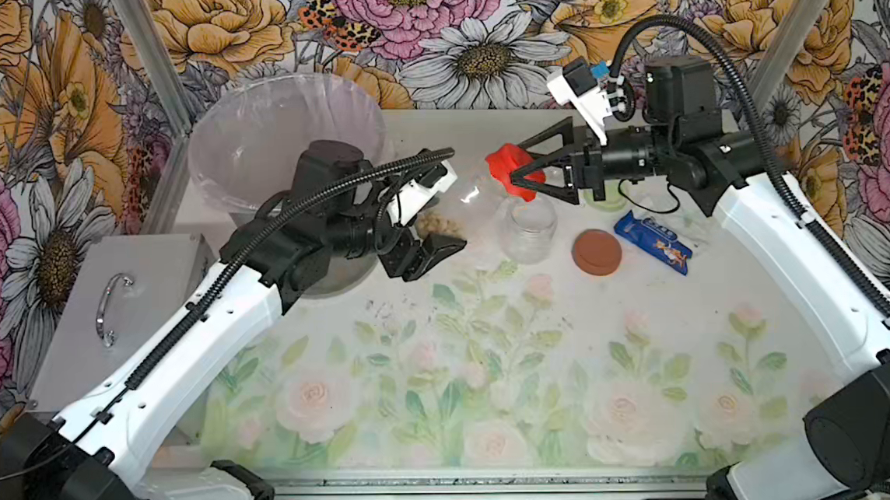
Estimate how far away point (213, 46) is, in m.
1.146
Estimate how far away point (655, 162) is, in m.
0.640
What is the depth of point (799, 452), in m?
0.542
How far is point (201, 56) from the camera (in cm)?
116.1
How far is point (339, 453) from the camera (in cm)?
81.6
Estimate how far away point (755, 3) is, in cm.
108.5
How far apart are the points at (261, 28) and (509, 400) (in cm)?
78.6
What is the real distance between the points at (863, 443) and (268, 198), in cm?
54.4
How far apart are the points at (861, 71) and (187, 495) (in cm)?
109.1
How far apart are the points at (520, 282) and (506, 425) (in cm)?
23.3
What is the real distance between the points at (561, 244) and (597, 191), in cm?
40.4
